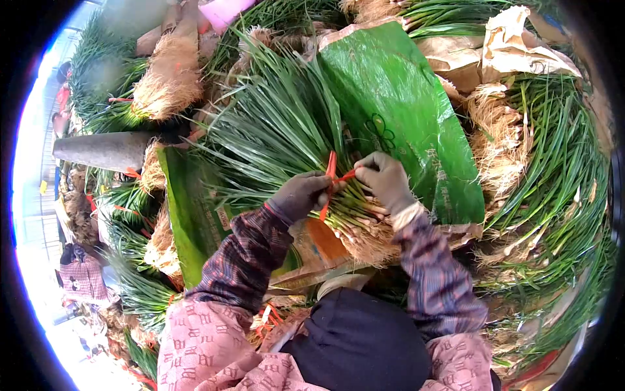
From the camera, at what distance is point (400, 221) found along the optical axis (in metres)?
0.297

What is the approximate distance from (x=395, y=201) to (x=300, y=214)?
0.159 meters

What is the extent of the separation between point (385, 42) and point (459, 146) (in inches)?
9.71

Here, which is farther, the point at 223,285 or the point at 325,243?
the point at 325,243

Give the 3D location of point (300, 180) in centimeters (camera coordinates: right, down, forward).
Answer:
(-3.2, -2.6, 33.6)

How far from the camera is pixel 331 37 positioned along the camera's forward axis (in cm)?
35.5

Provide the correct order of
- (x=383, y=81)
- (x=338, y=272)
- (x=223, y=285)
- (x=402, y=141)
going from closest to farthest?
(x=223, y=285) → (x=383, y=81) → (x=402, y=141) → (x=338, y=272)

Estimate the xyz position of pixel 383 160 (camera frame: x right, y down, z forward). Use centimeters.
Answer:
(11.0, -6.3, 33.2)

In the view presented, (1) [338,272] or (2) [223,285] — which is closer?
(2) [223,285]

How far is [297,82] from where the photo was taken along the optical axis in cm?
42.7

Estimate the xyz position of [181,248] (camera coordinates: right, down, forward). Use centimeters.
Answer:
(-36.0, 13.5, 41.9)

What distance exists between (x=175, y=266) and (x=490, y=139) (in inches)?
32.03

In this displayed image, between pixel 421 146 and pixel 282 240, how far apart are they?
1.068ft

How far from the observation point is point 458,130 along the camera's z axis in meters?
0.287

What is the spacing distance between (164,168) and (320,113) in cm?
45.2

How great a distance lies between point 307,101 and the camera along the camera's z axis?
0.424m

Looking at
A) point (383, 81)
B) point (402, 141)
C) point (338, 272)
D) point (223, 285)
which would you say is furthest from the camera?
point (338, 272)

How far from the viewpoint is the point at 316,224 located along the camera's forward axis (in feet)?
1.844

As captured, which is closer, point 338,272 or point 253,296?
point 253,296

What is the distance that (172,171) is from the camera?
527 millimetres

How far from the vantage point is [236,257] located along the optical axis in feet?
0.954

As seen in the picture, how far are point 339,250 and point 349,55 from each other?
1.619ft

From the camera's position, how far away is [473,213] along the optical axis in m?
0.351
